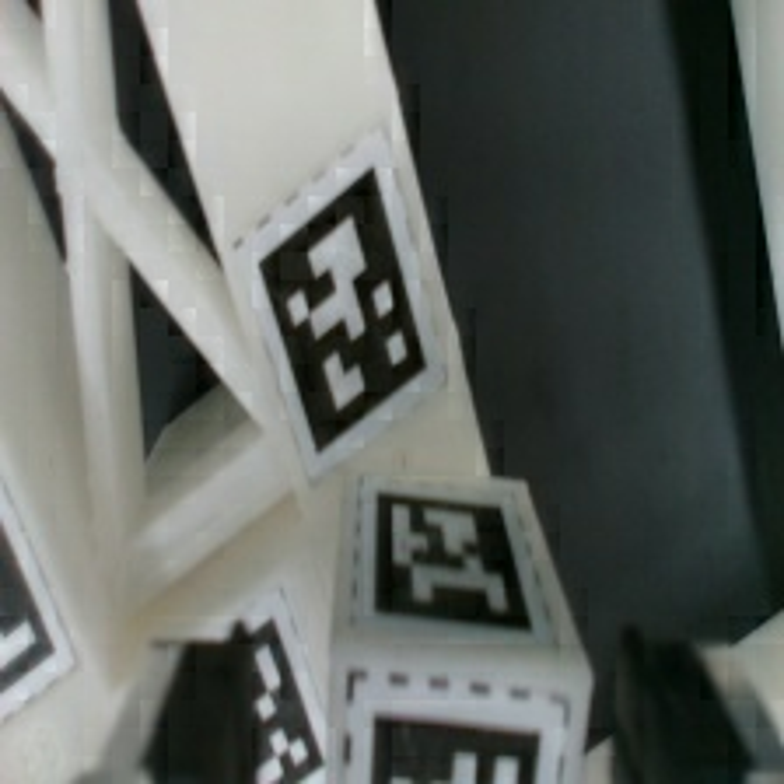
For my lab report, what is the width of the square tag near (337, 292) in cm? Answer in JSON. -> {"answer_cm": 2.5}
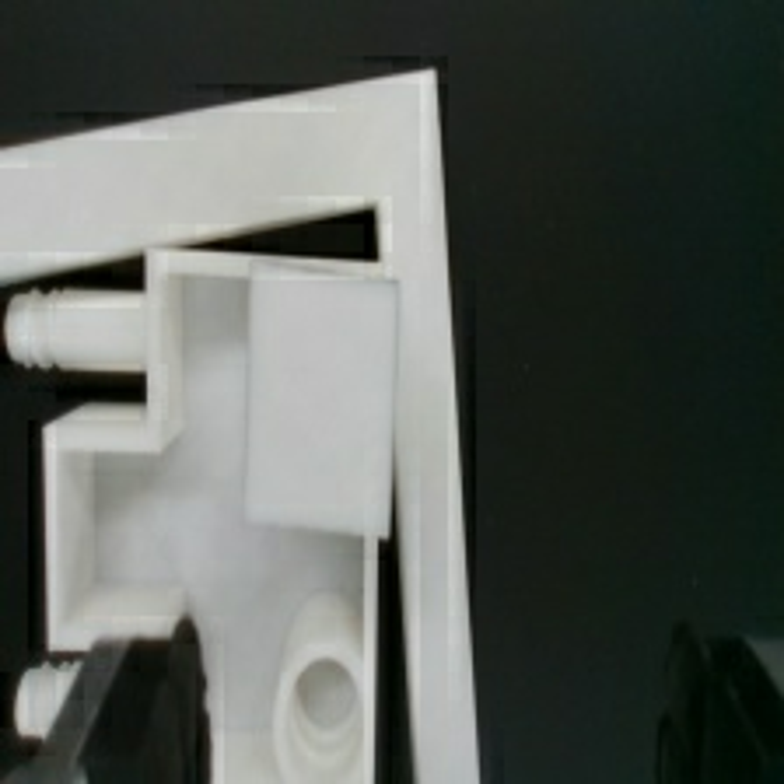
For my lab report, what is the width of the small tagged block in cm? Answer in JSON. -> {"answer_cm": 2.9}
